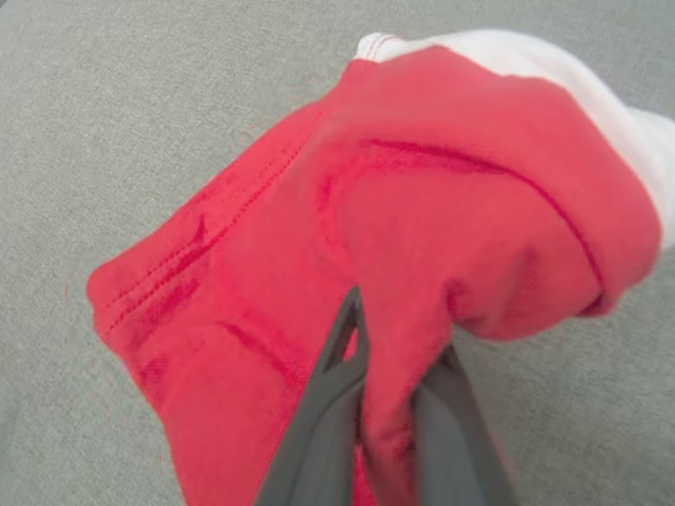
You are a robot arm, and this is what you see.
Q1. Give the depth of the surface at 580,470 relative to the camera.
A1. 16.4 centimetres.

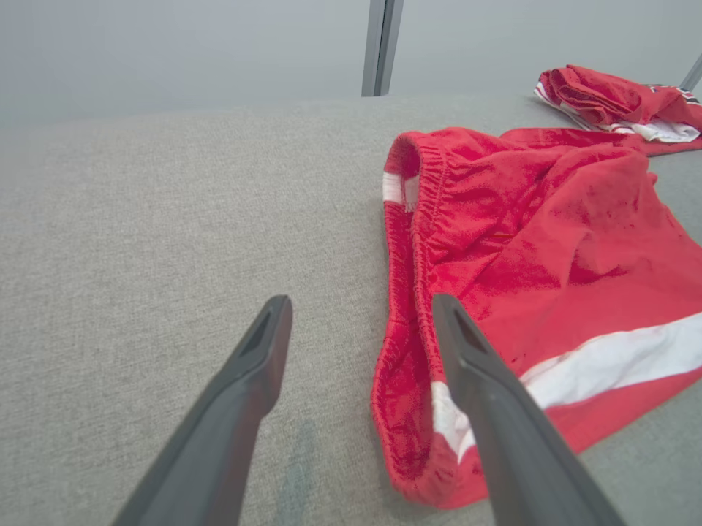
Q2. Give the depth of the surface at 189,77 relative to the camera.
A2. 60.0 centimetres.

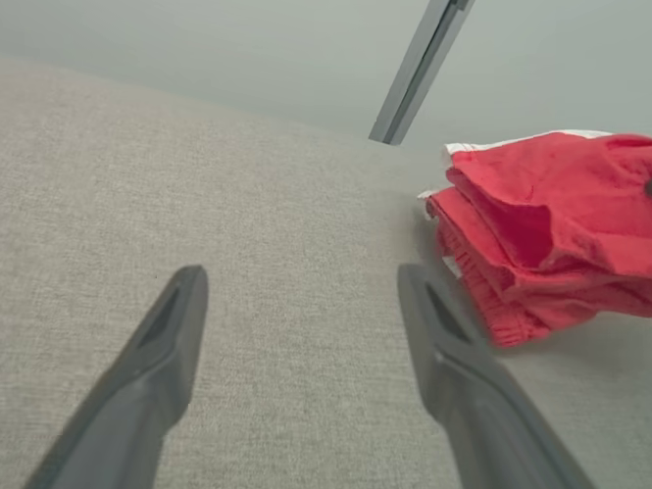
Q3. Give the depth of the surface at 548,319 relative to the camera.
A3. 26.8 centimetres.

